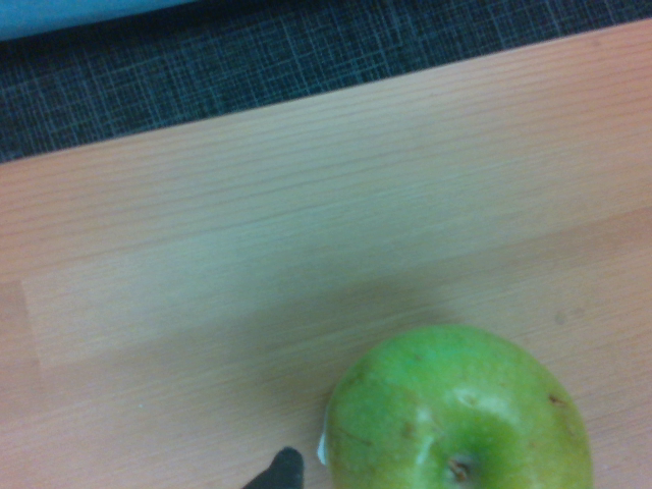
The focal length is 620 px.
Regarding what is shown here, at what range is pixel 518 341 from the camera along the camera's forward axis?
0.212 metres

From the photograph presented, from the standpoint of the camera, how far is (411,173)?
217 mm

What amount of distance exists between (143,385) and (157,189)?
2.53 inches

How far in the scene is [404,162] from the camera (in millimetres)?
217

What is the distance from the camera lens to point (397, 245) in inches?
8.39

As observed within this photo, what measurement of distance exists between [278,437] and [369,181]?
0.091m

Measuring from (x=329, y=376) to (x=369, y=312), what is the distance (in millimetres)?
25

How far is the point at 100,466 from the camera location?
0.642 ft

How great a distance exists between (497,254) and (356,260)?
0.163 feet

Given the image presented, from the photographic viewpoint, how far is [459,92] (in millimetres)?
223

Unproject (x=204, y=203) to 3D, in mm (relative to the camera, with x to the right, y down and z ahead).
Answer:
(-42, -12, 209)

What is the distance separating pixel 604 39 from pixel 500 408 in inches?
5.92

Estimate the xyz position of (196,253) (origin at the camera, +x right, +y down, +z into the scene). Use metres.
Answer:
(-0.044, 0.005, 0.207)

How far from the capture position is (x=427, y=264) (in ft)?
0.698

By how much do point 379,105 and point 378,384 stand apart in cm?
10.3

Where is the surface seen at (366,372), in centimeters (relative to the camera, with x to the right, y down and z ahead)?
(1.1, 3.6, 16.7)

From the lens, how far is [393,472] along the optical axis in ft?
0.505

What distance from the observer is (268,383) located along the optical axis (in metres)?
0.203
